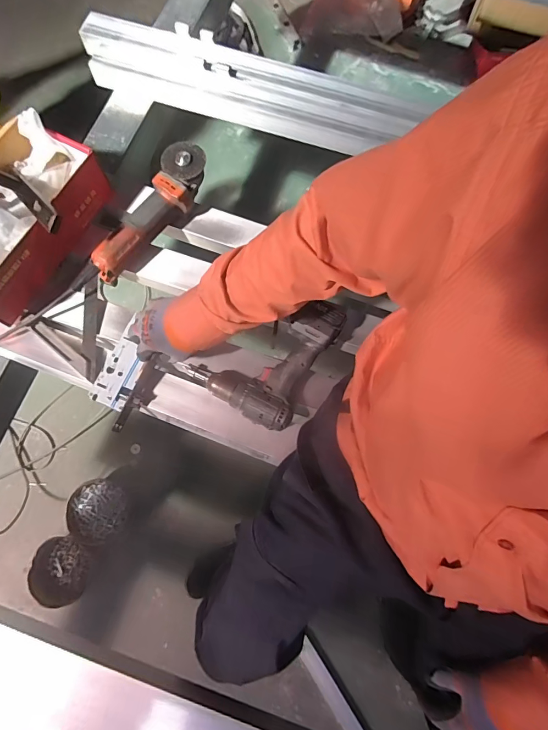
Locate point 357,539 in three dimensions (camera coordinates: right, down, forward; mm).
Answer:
(102, 214, 466)

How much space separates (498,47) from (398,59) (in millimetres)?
443

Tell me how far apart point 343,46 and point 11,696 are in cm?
238.6

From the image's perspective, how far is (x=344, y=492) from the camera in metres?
0.497

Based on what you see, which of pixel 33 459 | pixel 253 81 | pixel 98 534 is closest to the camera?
pixel 253 81

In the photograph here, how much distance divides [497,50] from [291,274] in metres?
2.143

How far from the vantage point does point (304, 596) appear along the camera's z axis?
498mm

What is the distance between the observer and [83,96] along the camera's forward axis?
162.1cm

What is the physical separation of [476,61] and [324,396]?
6.773 feet

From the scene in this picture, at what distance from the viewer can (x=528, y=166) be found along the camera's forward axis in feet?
0.601

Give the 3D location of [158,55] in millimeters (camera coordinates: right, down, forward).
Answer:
(-276, -739, 921)

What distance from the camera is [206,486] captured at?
1.193m

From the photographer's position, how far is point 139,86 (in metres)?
0.912

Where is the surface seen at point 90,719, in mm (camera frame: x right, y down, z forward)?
(-261, 507, 540)

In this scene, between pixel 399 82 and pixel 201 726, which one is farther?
pixel 399 82

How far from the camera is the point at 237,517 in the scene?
3.821ft

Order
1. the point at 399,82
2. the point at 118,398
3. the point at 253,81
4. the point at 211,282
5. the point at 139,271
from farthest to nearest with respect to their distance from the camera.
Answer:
1. the point at 399,82
2. the point at 253,81
3. the point at 139,271
4. the point at 118,398
5. the point at 211,282

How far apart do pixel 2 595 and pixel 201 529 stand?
60.1 cm

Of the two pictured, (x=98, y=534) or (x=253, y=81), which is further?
(x=98, y=534)

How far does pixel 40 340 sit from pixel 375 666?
1.182 m

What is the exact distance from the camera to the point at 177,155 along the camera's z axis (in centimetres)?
69.6

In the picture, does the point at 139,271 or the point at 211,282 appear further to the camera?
the point at 139,271

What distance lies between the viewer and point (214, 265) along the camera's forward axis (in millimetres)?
493
